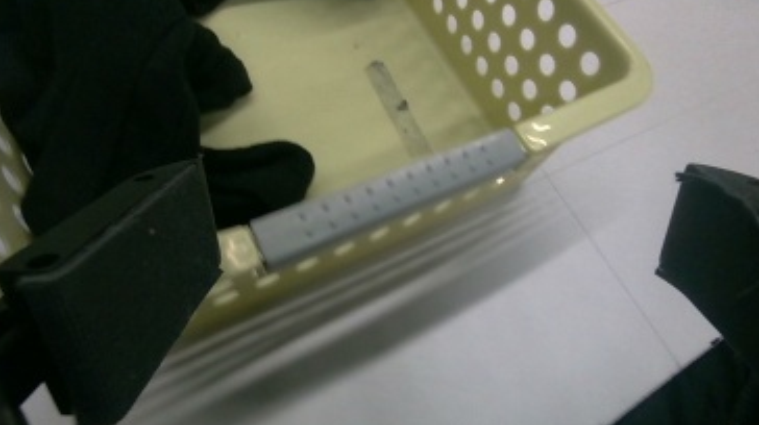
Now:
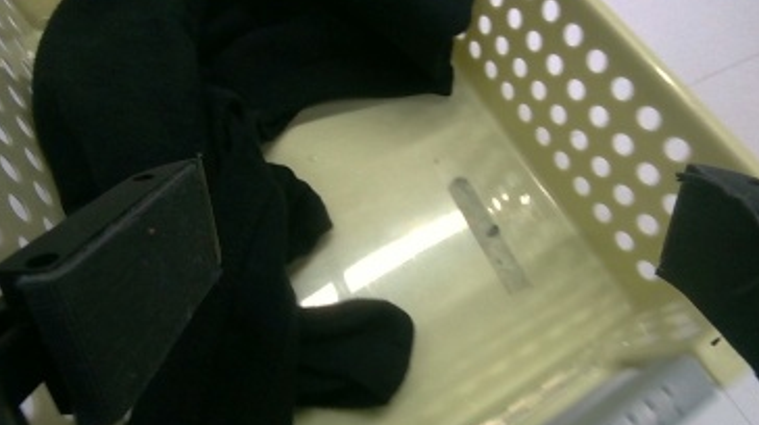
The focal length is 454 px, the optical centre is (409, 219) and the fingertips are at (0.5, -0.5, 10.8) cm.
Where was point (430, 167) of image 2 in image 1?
[350, 51]
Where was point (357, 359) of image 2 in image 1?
[259, 180]
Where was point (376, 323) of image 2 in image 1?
[280, 157]
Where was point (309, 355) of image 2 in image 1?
[220, 179]
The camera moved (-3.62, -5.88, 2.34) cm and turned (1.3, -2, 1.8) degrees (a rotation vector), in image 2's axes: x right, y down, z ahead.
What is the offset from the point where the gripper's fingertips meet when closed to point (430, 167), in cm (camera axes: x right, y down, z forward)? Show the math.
Same point in image 1: (350, 51)
Lens distortion: small
Without the rotation = (350, 51) rotated by (-1.3, 2, -1.8) degrees = (361, 65)
Disparity in y = 65 − 167 = -102 px
Pixels from centre = 65 − 219 = -154 px
Depth = (focal length × move down − pixels from centre × move ahead) / disparity = (454 × (-5.88) − (-154) × 2.34) / (-102) = (-2669.52 − (-360.36)) / (-102) = -2309.16 / (-102) = 22.6 cm
Right of the camera = (x − centre x) × depth / focal length = (430 − 409) × 22.6 / 454 = 1.0 cm
Down from the camera = (y − centre y) × depth / focal length = (167 − 219) × 22.6 / 454 = -2.6 cm
Offset = (right, down, depth) − fingertips = (1.0, -2.6, 22.6) − (0.5, -0.5, 10.8) = (0.5, -2.1, 11.8) cm
If I closed now, would that point be between the fingertips? no
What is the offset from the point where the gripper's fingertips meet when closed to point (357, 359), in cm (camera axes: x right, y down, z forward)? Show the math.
Same point in image 1: (259, 180)
Lens distortion: small
Without the rotation = (259, 180) rotated by (-1.3, 2, -1.8) degrees = (276, 195)
Disparity in y = 195 − 359 = -164 px
Pixels from centre = 195 − 219 = -24 px
Depth = (focal length × move down − pixels from centre × move ahead) / disparity = (454 × (-5.88) − (-24) × 2.34) / (-164) = (-2669.52 − (-56.16)) / (-164) = -2613.36 / (-164) = 15.9 cm
Right of the camera = (x − centre x) × depth / focal length = (357 − 409) × 15.9 / 454 = -1.8 cm
Down from the camera = (y − centre y) × depth / focal length = (359 − 219) × 15.9 / 454 = 4.9 cm
Offset = (right, down, depth) − fingertips = (-1.8, 4.9, 15.9) − (0.5, -0.5, 10.8) = (-2.3, 5.4, 5.1) cm
If I closed now, would that point be between the fingertips? no
